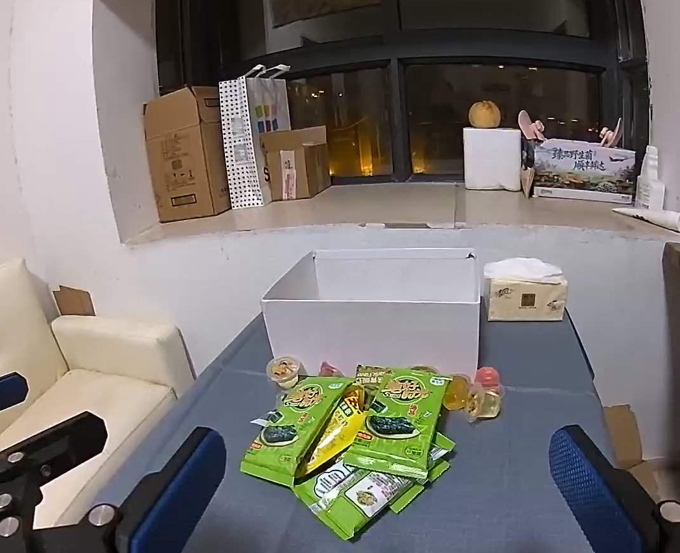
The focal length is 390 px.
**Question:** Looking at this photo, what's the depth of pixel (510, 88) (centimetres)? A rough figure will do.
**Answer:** 107 cm

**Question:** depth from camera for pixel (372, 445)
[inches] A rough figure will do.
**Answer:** 13 in

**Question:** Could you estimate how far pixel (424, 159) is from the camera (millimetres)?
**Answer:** 1258 mm

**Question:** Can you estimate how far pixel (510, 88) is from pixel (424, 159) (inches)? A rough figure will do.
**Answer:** 15 in

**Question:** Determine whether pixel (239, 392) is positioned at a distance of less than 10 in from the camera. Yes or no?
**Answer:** No

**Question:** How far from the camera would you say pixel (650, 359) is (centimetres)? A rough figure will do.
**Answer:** 70 cm

